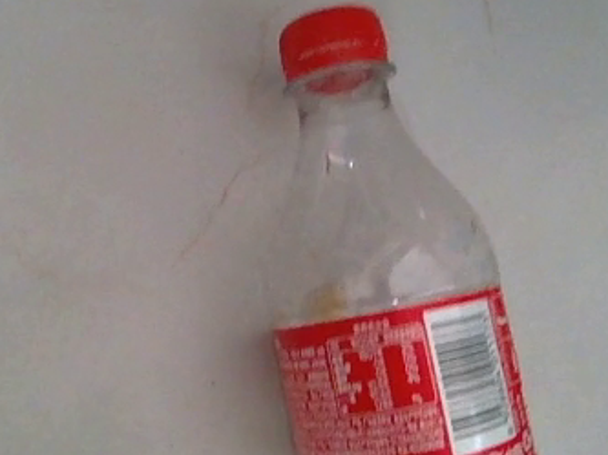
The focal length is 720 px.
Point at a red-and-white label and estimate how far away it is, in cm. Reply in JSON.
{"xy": [408, 412], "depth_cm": 16.4}
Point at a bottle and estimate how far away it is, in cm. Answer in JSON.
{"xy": [395, 349], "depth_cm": 16.6}
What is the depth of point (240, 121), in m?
0.22
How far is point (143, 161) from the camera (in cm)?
20.7
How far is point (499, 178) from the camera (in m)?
0.27
